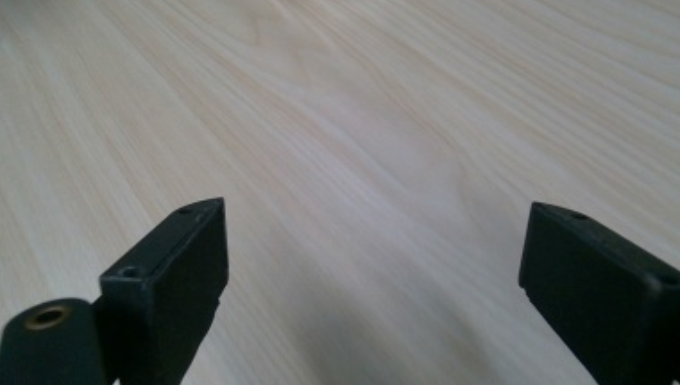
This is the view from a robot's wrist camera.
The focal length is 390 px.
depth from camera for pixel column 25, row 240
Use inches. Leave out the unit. 5.8
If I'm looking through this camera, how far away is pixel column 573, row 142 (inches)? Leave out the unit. 6.4
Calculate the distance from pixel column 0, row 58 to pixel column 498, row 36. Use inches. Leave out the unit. 10.3
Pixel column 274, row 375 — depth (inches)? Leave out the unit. 4.8
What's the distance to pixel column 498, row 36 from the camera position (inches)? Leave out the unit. 7.8
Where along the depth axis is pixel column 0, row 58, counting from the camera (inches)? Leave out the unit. 8.0
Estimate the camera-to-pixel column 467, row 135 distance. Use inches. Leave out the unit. 6.5
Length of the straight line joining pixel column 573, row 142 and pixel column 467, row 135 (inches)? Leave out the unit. 1.7
